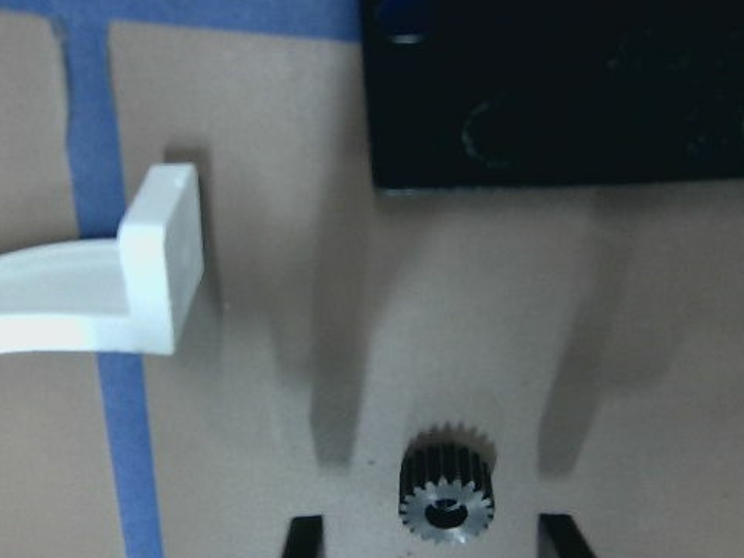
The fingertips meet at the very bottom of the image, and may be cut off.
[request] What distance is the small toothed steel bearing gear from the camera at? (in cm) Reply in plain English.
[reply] Looks like 16 cm.
